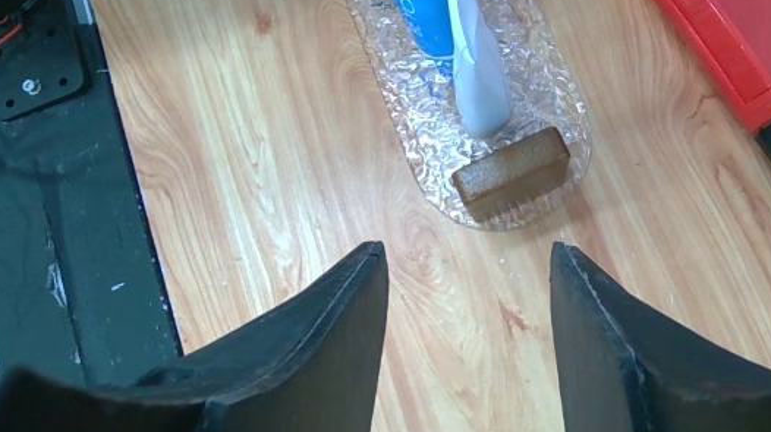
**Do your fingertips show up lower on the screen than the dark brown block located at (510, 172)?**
Yes.

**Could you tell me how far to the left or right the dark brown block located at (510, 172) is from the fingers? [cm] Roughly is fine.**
3 cm to the right.

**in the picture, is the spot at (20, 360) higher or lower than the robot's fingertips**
Lower.

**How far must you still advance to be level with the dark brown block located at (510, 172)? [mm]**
Approximately 125 mm.

